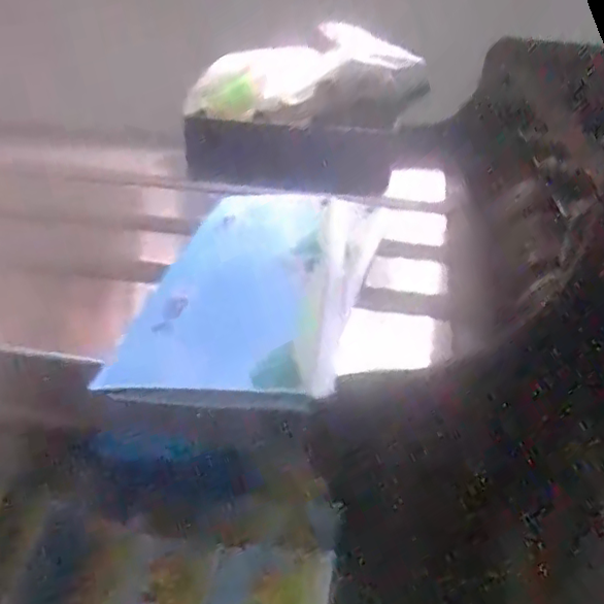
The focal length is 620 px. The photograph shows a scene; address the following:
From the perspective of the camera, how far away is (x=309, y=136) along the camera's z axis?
689 mm

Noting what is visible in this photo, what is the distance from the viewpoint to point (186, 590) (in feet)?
2.48

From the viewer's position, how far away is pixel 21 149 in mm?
642

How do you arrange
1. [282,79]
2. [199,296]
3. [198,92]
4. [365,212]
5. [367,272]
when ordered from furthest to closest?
[282,79] > [198,92] > [365,212] > [367,272] > [199,296]

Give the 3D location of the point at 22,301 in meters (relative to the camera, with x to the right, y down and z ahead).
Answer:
(-0.313, -0.001, 0.689)

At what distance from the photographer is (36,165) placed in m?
0.68

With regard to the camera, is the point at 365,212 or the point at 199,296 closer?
the point at 199,296

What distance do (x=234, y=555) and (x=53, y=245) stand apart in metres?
0.44

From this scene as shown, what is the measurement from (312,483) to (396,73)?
516 millimetres

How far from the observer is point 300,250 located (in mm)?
410

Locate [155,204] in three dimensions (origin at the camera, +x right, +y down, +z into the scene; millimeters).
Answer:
(-153, -101, 641)

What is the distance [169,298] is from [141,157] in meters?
0.35

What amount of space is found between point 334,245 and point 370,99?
0.35m

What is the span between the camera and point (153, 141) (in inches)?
26.41

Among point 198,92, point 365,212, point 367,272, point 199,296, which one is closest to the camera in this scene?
point 199,296

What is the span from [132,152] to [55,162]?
95 millimetres

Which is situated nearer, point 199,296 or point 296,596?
point 199,296

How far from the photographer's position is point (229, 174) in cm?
67.1

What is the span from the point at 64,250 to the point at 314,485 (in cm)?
41.1

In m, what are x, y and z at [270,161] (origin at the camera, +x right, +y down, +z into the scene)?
(-0.035, -0.157, 0.687)

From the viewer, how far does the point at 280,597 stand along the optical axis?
2.407 ft

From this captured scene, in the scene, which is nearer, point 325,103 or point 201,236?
point 201,236

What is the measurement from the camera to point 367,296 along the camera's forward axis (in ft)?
1.33
